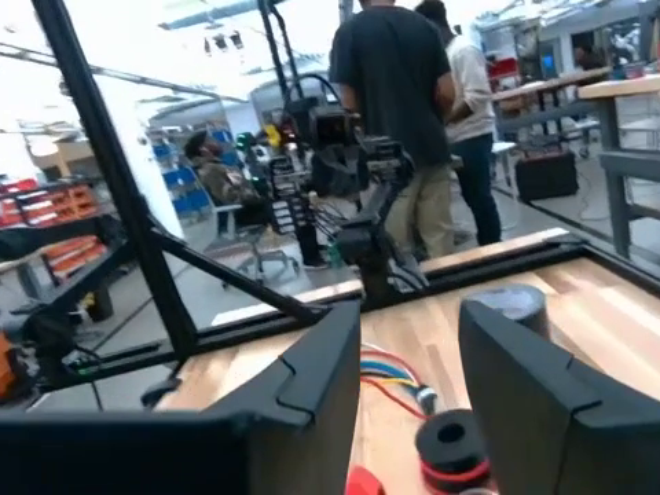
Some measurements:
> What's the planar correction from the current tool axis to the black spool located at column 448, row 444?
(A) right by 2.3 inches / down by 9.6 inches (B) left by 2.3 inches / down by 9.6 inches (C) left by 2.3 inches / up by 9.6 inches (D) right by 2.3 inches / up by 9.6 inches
A
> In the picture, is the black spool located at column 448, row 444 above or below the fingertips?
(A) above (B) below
B
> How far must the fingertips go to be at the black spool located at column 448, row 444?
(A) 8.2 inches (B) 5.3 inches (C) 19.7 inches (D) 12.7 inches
D
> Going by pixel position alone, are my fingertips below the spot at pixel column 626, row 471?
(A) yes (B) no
B
